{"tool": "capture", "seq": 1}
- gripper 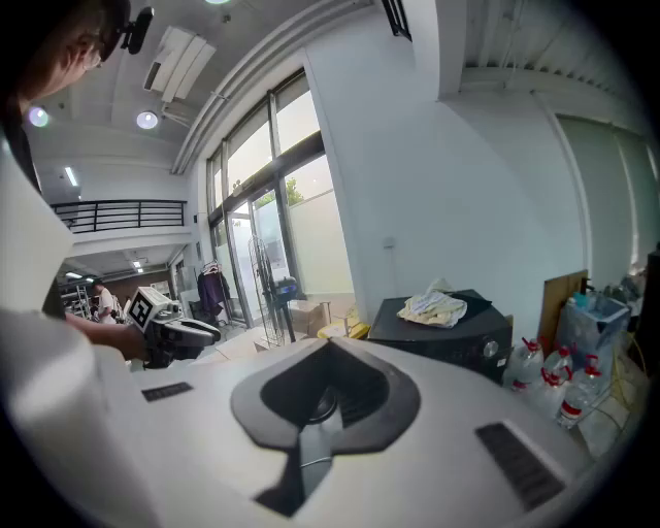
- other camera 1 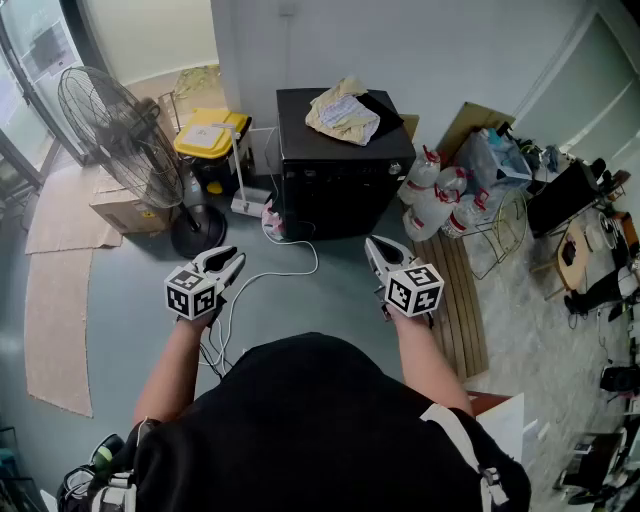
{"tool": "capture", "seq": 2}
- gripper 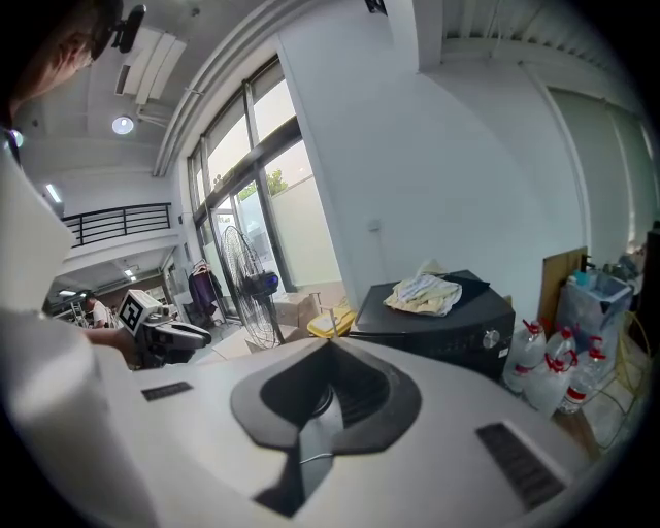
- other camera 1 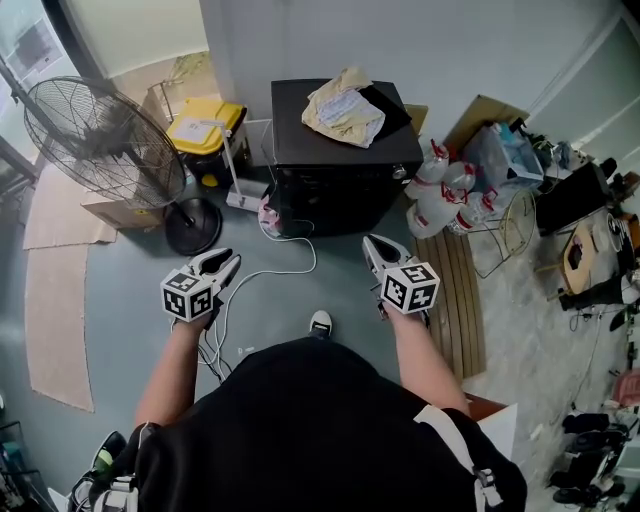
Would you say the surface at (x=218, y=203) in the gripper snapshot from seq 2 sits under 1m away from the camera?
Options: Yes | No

No

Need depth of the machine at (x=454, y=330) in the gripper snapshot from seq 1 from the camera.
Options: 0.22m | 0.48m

0.48m

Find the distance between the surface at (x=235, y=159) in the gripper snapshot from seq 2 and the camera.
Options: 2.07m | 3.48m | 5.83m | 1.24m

2.07m

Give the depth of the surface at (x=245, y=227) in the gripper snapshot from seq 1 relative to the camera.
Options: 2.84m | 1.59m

2.84m

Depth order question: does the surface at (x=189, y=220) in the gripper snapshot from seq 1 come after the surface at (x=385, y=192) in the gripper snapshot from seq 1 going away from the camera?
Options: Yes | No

Yes

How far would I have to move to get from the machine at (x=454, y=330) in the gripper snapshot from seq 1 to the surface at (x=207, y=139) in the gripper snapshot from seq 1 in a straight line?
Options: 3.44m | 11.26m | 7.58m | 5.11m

5.11m

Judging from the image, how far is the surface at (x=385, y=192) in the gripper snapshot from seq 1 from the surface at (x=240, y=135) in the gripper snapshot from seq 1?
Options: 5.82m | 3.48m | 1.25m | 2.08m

3.48m

